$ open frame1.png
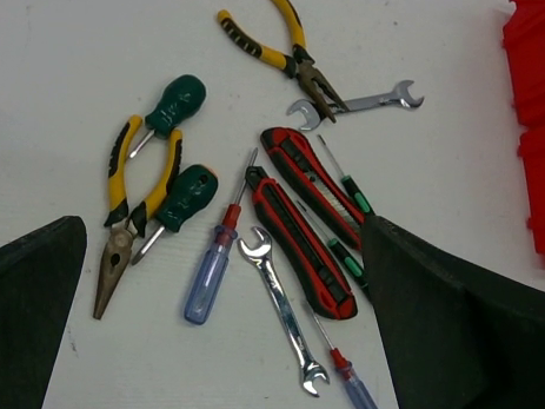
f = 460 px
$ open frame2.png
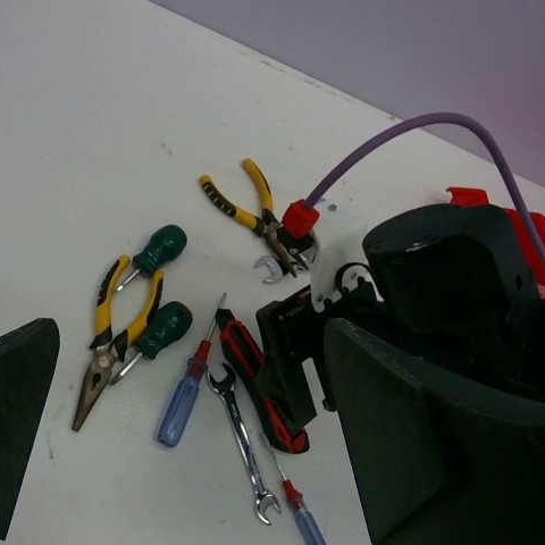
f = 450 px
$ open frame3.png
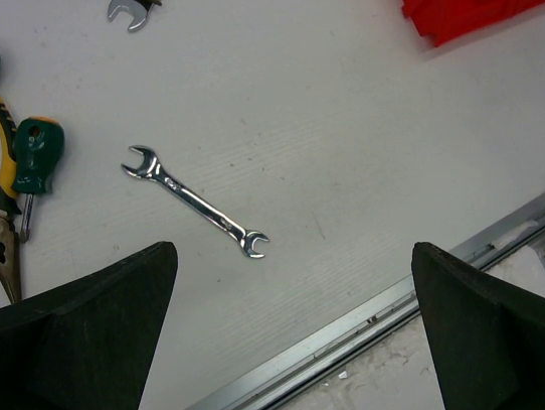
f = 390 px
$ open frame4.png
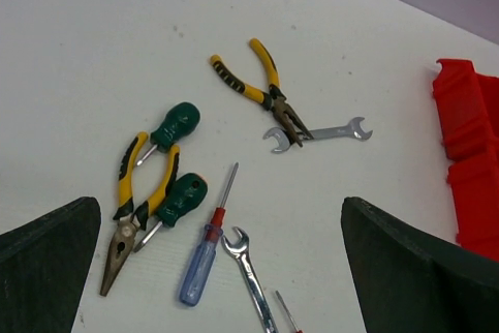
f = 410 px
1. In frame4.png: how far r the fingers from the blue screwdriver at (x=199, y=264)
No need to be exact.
10 in.
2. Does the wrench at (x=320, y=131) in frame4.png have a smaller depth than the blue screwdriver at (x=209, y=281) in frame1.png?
No.
